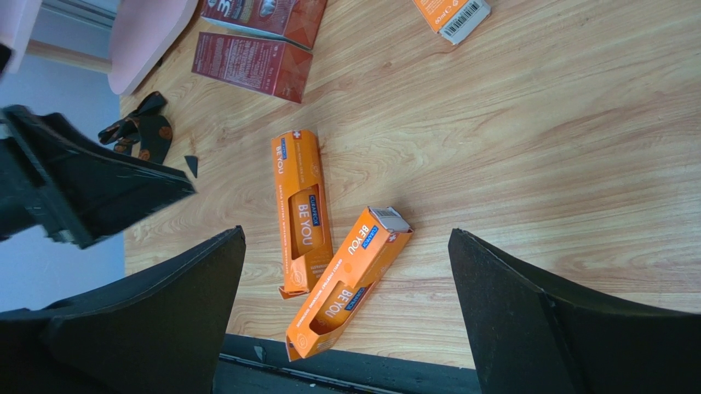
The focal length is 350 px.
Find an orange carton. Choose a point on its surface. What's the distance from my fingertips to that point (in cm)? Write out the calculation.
Where the fingertips would meet: pixel (344, 236), depth ≈ 14.9 cm
Orange carton: pixel (380, 234), depth ≈ 27.7 cm
Ahead = object depth - fingertip depth = 27.7 - 14.9 = 12.8 cm
Right of the fingertips ≈ 2.8 cm
Down from the fingertips ≈ 1.3 cm
Distance = √(ahead² + right² + down²) = √(12.8² + 2.8² + 1.3²) = 13.2 cm
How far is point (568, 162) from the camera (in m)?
0.228
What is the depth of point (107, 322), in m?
0.067
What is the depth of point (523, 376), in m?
0.083
